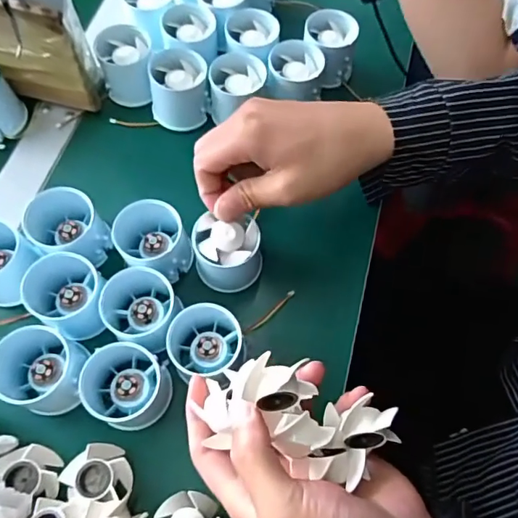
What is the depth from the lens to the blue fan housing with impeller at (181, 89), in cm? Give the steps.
Edge pixels: (178, 48), (178, 132)
Real span parallel to the image plane ≈ 7.8 cm
Apparent span = 132 − 48 = 84 px
Focal length ≈ 470 px
Distance = focal length × real span / apparent span = 470 × 7.8 / 84 = 43.6 cm
